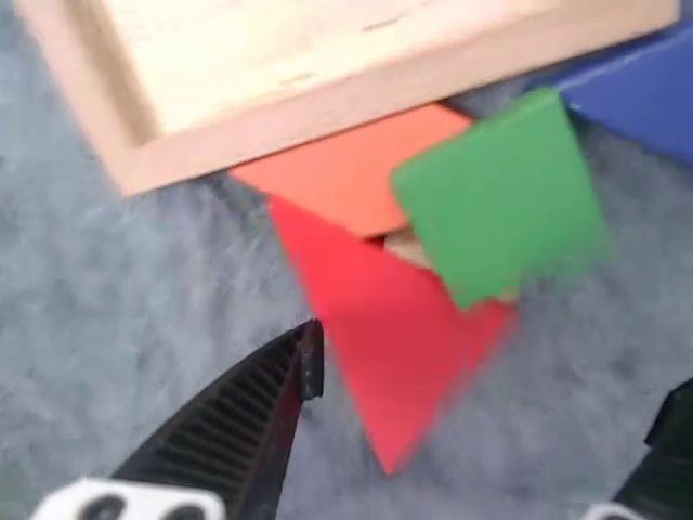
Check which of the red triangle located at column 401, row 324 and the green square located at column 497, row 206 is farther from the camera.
The red triangle is further away.
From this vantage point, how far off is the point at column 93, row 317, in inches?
Its depth is about 5.6 inches.
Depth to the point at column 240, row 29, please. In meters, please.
The depth is 0.108 meters.
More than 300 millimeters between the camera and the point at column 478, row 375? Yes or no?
no
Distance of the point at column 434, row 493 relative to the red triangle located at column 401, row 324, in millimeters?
They're about 75 millimeters apart.
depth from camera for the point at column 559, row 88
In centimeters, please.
About 10.3 centimeters.
